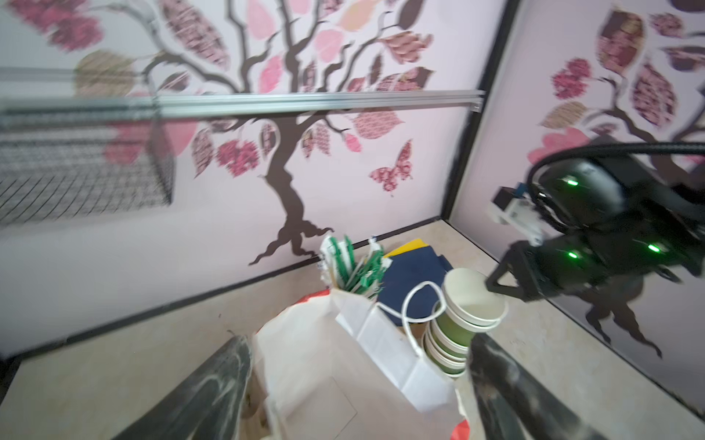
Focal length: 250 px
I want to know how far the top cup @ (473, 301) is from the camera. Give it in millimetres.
Around 379 mm.
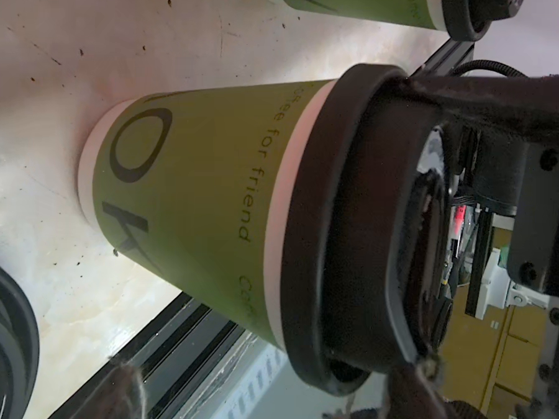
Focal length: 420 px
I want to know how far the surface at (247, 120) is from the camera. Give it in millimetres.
Around 113 mm.
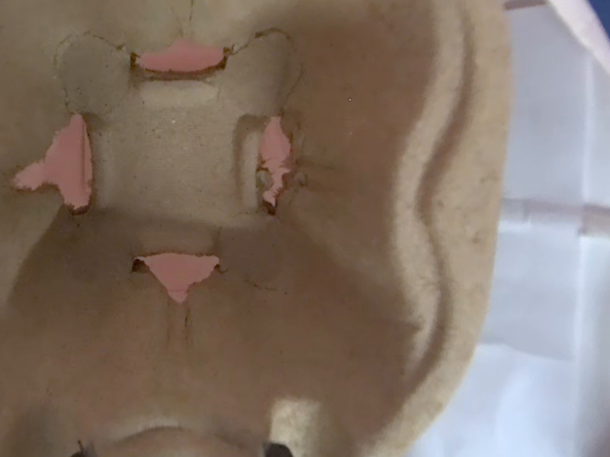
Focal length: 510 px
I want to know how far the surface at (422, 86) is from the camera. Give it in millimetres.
Around 91 mm.
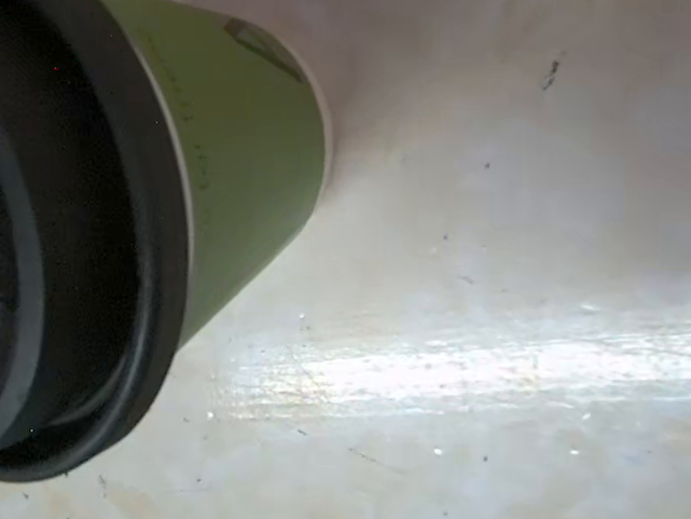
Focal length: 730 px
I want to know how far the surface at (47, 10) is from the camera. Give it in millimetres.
Around 97 mm.
